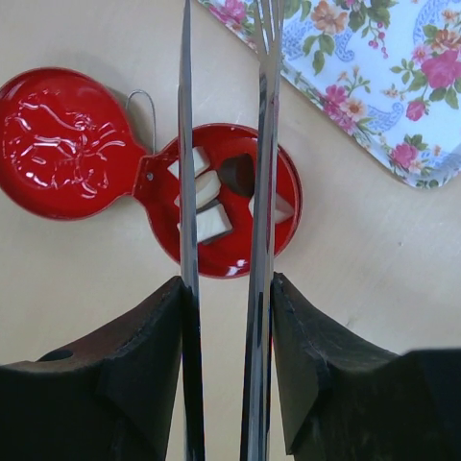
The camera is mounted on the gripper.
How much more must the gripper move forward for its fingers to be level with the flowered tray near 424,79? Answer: ~16.2 centimetres.
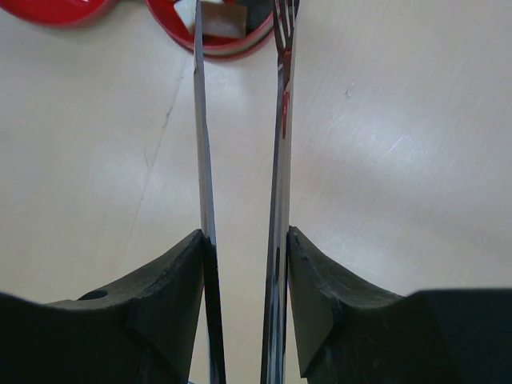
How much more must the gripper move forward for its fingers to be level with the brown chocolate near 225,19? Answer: ~15.5 centimetres.
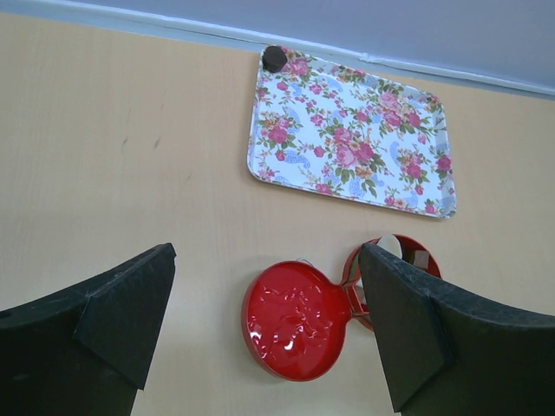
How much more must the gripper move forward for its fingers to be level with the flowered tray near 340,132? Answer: ~29.1 centimetres.
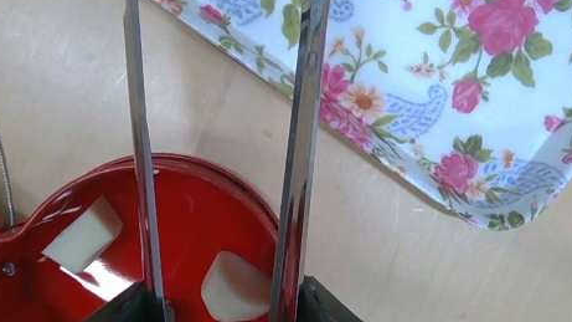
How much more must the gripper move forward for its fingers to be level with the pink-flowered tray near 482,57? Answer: ~9.3 centimetres.
